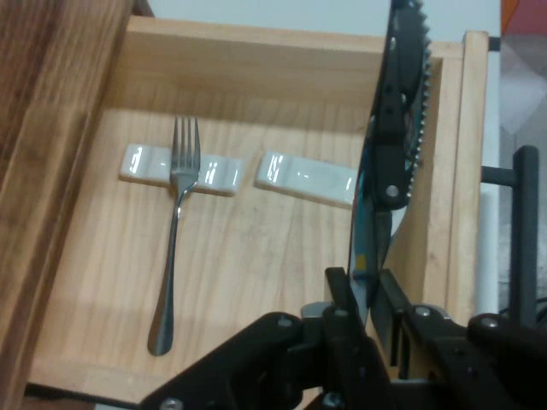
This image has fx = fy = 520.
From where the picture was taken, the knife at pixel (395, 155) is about 15cm away.
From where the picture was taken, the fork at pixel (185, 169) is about 47cm away.
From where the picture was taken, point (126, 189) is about 49cm away.
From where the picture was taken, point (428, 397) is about 10cm away.
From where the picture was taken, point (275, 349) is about 12cm away.
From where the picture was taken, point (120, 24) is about 44cm away.
